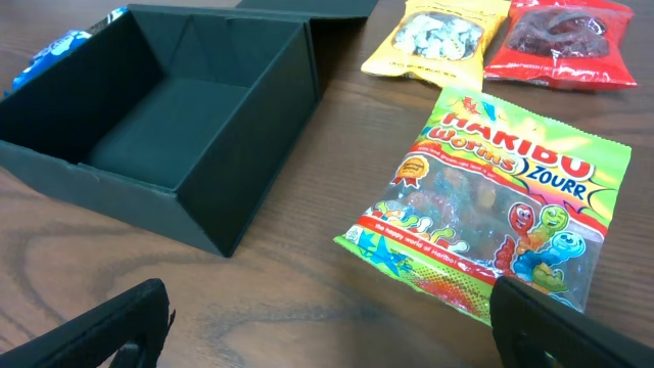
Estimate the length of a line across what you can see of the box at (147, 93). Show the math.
Physical size ≈ 21.2 cm
Edges: (58, 62), (292, 144)
Apparent size = √((292 − 58)² + (144 − 62)²) = 248 px
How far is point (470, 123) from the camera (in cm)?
26.3
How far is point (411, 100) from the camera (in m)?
0.313
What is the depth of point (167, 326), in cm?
9.8
